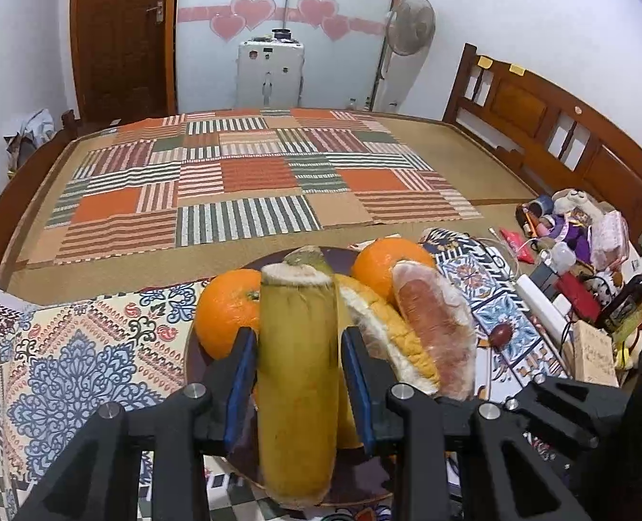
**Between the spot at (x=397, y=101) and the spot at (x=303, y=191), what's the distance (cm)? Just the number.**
165.2

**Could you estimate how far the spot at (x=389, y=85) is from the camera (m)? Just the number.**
1.767

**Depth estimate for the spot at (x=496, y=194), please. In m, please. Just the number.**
0.908

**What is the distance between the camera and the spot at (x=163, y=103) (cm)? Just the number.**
192.5

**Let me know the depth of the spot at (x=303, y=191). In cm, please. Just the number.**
67.8

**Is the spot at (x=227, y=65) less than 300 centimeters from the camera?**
Yep

